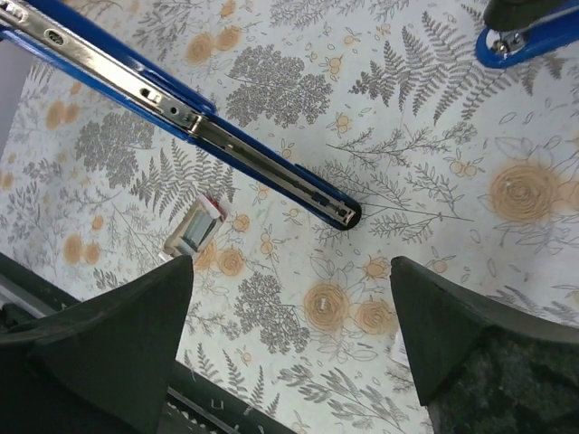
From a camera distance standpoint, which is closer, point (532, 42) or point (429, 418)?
point (429, 418)

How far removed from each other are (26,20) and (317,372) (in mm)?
306

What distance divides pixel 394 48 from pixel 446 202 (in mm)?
144

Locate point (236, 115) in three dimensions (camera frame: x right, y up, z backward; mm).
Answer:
(-59, 112, -373)

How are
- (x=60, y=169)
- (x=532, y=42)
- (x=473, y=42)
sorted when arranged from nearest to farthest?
(x=532, y=42)
(x=473, y=42)
(x=60, y=169)

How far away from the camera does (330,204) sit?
27.0cm

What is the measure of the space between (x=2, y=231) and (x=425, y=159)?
0.627 metres

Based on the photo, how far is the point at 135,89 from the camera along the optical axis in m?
0.208

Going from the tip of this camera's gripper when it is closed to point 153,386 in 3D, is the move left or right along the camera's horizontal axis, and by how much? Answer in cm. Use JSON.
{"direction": "left", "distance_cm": 4.2}

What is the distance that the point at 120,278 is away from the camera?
1.362 feet

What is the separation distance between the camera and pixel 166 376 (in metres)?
0.121

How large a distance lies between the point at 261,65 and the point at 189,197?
0.524ft

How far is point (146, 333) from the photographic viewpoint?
104mm

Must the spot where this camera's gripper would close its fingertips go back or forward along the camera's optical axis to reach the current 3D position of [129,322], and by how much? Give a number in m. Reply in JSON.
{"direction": "back", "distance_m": 0.056}

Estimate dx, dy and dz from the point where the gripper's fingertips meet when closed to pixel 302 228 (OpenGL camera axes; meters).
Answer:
(0.010, 0.012, -0.171)

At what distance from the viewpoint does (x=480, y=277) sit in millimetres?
252

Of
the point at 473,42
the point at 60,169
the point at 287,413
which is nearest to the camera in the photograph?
the point at 473,42

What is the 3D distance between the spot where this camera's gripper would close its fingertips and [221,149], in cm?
11.2

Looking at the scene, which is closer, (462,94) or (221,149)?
(221,149)

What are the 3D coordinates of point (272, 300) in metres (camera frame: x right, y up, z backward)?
(-0.018, -0.072, -0.323)

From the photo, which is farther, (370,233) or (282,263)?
(282,263)

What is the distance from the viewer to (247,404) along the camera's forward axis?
32.2 cm

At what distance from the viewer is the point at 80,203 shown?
471 millimetres

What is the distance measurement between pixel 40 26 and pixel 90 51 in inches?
1.00

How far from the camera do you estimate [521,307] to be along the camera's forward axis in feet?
0.783

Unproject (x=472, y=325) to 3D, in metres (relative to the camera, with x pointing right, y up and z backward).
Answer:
(0.042, -0.024, -0.081)

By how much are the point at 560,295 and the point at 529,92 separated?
0.475 ft
